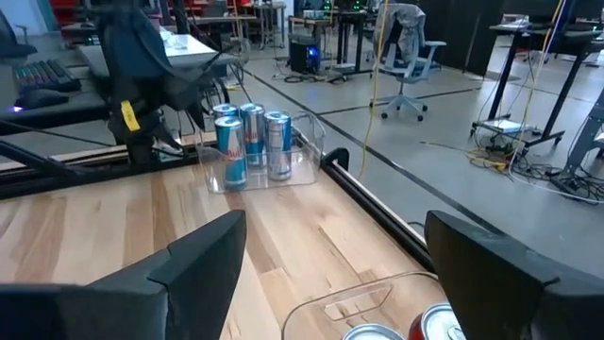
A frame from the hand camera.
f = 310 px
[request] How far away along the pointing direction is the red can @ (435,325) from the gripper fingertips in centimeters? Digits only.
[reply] 8.4
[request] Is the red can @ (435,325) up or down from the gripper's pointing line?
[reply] down
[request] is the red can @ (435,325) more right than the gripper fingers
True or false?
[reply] true
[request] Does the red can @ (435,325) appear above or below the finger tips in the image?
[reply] below
